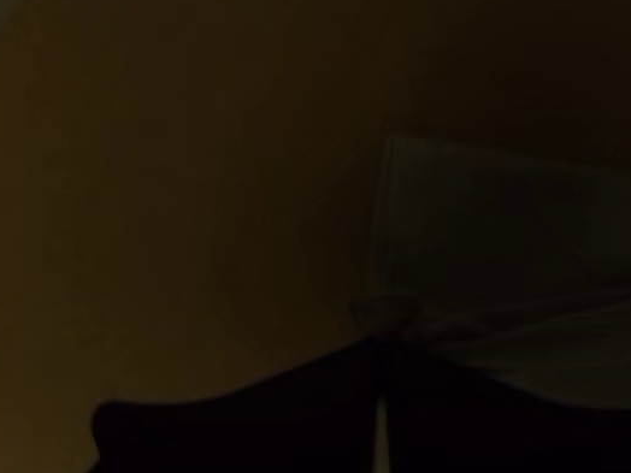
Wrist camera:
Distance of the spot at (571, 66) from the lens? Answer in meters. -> 0.197 m.
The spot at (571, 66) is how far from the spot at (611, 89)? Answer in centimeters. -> 2.9 cm.
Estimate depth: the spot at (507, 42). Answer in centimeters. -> 20.3 cm.
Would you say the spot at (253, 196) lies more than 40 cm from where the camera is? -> No.
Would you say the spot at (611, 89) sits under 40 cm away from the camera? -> Yes.
